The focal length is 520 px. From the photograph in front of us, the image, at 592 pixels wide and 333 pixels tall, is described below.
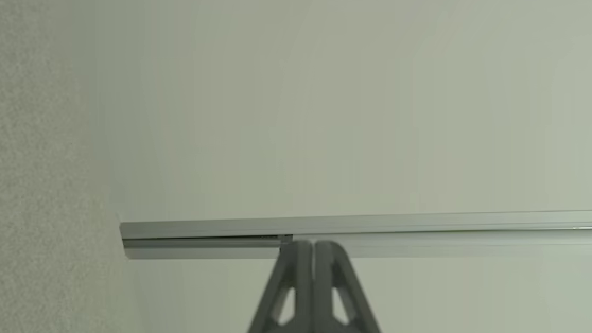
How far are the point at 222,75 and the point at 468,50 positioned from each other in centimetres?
27.9

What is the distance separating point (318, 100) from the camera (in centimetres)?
61.3

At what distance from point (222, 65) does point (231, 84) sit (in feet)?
0.076

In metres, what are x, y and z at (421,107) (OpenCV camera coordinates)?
(0.148, -0.069, 0.608)

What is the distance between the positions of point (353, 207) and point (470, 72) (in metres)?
0.214

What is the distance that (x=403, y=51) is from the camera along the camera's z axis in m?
0.589

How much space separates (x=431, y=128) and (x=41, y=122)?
1.411ft

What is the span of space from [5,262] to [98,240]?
12.4 centimetres

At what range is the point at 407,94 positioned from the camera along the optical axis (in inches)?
23.78

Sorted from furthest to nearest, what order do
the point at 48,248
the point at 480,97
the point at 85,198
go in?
the point at 480,97
the point at 85,198
the point at 48,248

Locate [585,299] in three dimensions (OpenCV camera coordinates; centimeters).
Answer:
(40.1, 18.3, 67.9)

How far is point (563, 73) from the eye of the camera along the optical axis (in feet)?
1.906

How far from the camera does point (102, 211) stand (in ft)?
1.325

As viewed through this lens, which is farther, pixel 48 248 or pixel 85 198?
pixel 85 198

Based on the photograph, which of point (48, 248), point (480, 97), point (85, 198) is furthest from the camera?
point (480, 97)

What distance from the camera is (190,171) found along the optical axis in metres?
0.658

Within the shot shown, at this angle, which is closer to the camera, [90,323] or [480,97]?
[90,323]

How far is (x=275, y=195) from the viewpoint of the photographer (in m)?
0.662

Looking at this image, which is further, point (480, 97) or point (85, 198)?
point (480, 97)

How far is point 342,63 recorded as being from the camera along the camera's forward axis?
598mm

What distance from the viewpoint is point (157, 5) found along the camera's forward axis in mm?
594

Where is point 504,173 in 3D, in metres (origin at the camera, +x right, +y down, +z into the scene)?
(0.258, 0.008, 0.628)

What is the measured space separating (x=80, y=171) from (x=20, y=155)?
8.0 cm
